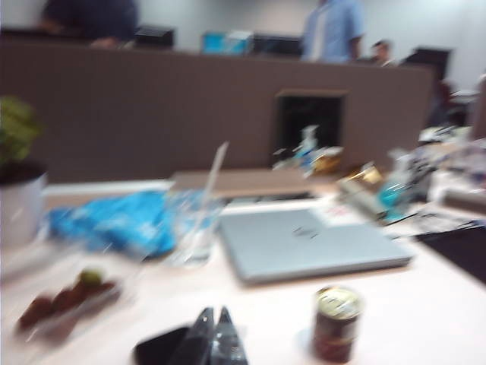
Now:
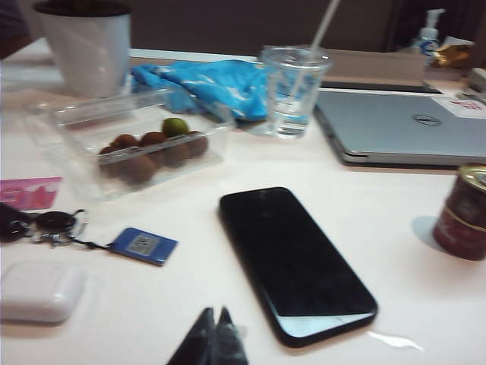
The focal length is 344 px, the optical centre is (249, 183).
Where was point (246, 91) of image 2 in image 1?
[155, 225]
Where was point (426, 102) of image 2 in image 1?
[304, 215]
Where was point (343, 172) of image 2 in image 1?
[241, 295]
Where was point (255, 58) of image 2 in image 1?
[165, 183]
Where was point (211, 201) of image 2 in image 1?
[128, 348]
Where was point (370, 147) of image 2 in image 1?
[261, 268]
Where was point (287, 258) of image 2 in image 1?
out of view
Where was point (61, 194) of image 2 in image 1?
out of view
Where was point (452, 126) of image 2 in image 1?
[324, 236]
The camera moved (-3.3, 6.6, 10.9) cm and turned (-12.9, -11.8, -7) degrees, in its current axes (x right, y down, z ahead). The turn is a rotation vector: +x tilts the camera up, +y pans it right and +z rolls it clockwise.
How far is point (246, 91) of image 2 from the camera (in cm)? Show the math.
Match in image 1: (155, 225)
Lens distortion: small
Without the rotation = (155, 225) rotated by (12.9, 11.8, 7) degrees = (229, 140)
Shift in y = 140 - 91 = 49 px
Pixels from centre = 140 - 183 = -43 px
Depth = (focal length * move down - pixels from centre * move ahead) / shift = (344 * 6.6 - (-43) * 10.9) / 49 = (2270.4 - (-468.7)) / 49 = 2739.1 / 49 = 55.9 cm
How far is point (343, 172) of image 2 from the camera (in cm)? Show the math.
Match in image 1: (241, 295)
Lens distortion: small
Without the rotation = (241, 295) rotated by (12.9, 11.8, 7) degrees = (303, 217)
Shift in y = 217 - 172 = 45 px
Pixels from centre = 217 - 183 = 34 px
Depth = (focal length * move down - pixels from centre * move ahead) / shift = (344 * 6.6 - 34 * 10.9) / 45 = (2270.4 - 370.6) / 45 = 1899.8 / 45 = 42.2 cm
